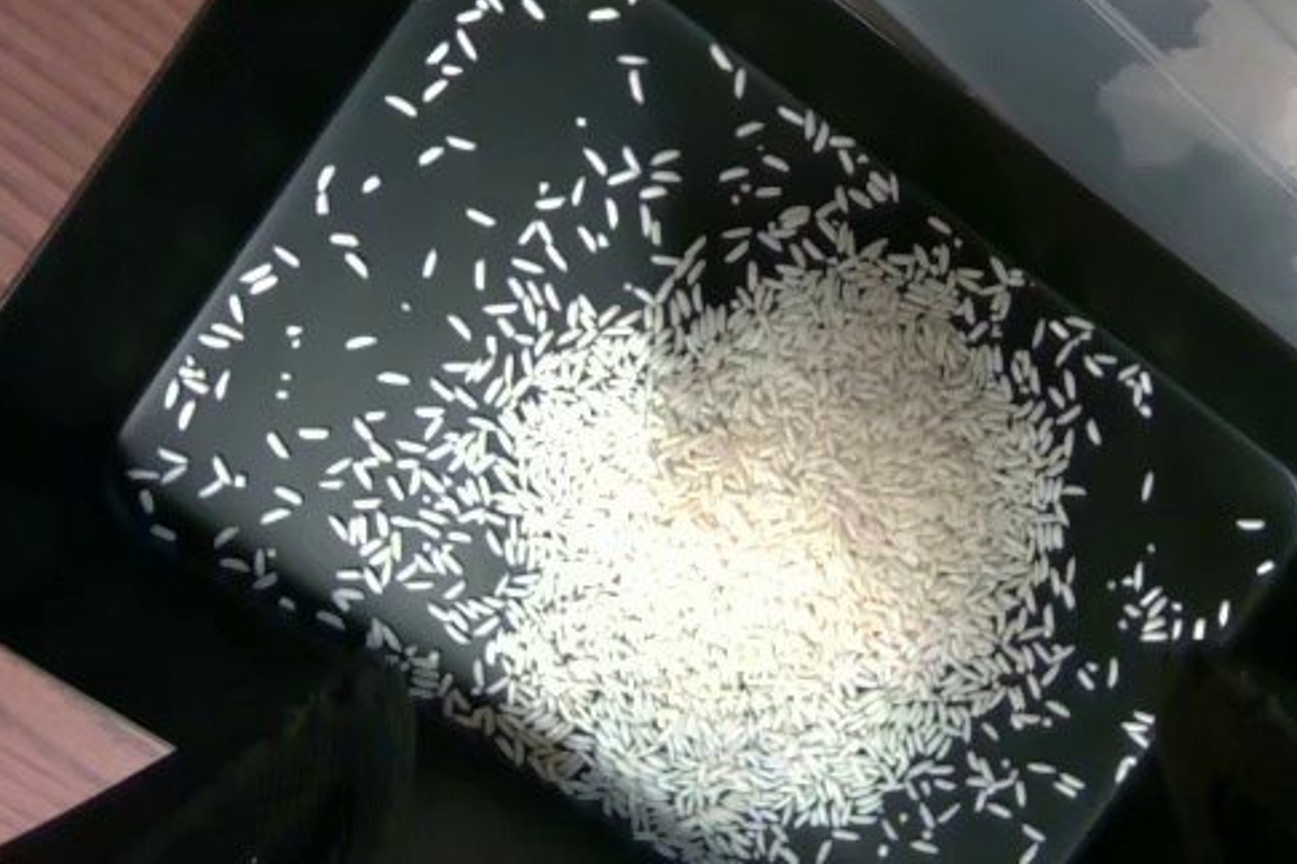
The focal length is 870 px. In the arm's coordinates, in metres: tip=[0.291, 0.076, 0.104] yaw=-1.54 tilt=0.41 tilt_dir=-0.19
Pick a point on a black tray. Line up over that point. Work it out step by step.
Black tray: at (36, 568)
Where the gripper would land: (728, 502)
Error right in the image: about -0.139 m
Error up in the image: about -0.010 m
Image right, in the arm's axes = (cos(yaw), sin(yaw)) = (cos(-1.54), sin(-1.54)) = (0.031, -1.000)
Image up, in the arm's axes = (-sin(yaw), cos(yaw)) = (1.000, 0.031)
Move = error right * image right + error up * image up = -0.139 * (0.031, -1.000) + (-0.010) * (1.000, 0.031) = (-0.014, 0.139) m
New position = tip + move = (0.291, 0.076) + (-0.014, 0.139) = (0.277, 0.215) m
Length of the move = sqrt((-0.014)^2 + 0.139^2) = 0.140 m
Lined up already (within 0.02 m)? 0.140 >= 0.02, so no
